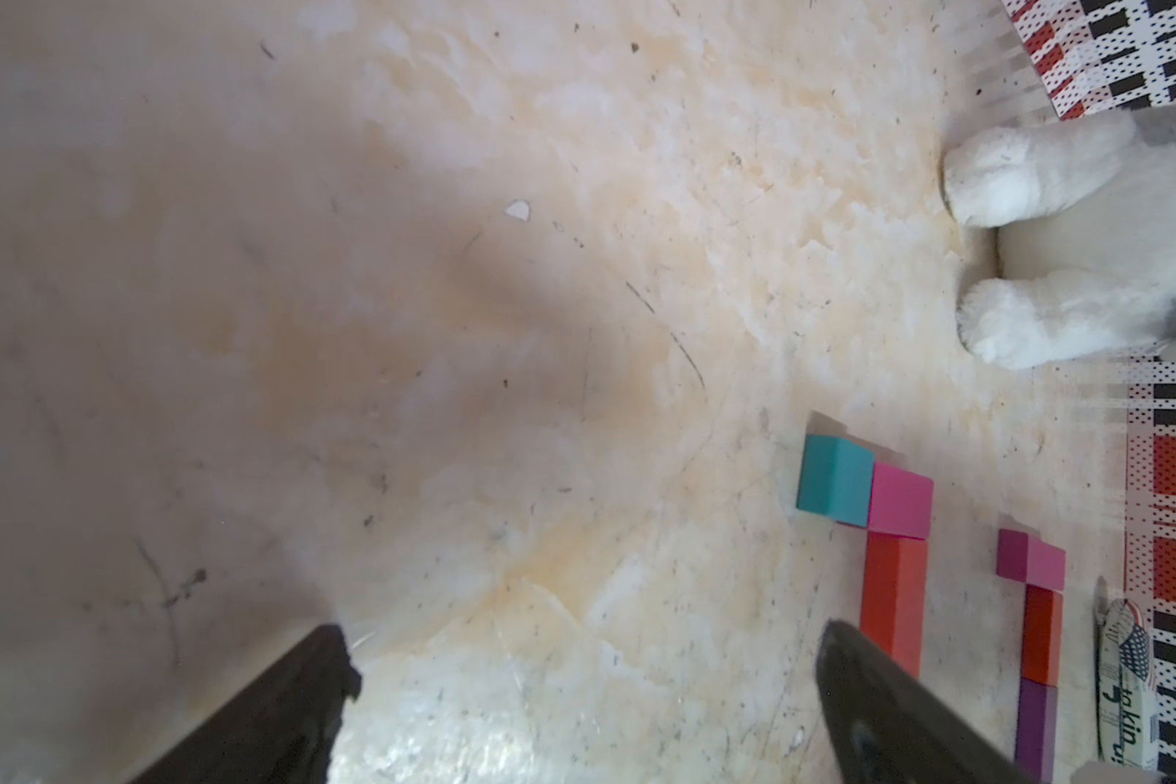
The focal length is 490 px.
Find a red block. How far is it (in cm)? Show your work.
Location: (894, 566)
Opposite edges: (862, 601), (924, 606)
Size in the image = √((924 − 862)² + (606 − 601)²) = 62 px
True size ≈ 3.1 cm
Distance from the camera = focal length × true size / size in the image = 490 × 3.1 / 62 = 24.5 cm
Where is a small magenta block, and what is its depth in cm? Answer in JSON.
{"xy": [1030, 563], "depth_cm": 32.1}
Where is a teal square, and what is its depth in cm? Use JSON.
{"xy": [836, 472], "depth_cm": 19.4}
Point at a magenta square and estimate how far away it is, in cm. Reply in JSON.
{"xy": [899, 512], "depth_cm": 22.3}
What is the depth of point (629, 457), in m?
0.154
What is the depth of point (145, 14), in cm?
9.2
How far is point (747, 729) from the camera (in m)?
0.183
